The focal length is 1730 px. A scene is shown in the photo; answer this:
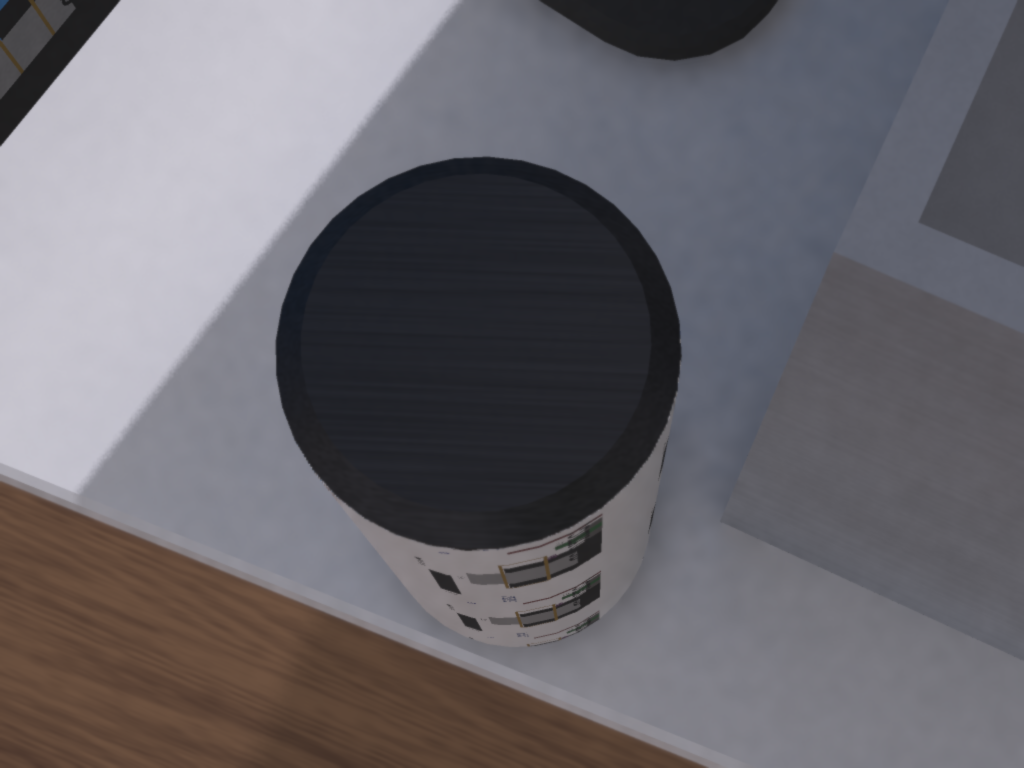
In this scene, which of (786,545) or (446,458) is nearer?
(446,458)

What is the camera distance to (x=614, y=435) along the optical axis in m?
0.217

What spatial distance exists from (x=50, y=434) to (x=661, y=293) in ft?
0.589

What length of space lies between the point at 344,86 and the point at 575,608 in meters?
0.137

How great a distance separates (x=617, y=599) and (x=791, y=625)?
0.036 meters

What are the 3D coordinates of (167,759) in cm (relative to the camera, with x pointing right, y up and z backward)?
(-22.2, -24.2, -111.2)

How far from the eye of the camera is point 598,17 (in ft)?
1.204

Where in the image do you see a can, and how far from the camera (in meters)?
[487,390], 0.219 meters

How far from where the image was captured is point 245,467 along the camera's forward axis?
356 millimetres

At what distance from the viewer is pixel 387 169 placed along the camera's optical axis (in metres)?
0.371

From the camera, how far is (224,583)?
113.9cm

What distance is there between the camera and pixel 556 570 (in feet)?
0.817

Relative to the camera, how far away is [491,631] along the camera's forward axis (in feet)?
1.032

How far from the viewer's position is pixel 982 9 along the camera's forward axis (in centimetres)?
19.0

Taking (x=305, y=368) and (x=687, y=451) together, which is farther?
(x=687, y=451)

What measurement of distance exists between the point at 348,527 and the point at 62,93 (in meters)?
0.117

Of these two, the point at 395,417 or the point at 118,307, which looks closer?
the point at 395,417

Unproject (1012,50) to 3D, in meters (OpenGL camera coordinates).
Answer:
(0.107, 0.071, -0.368)
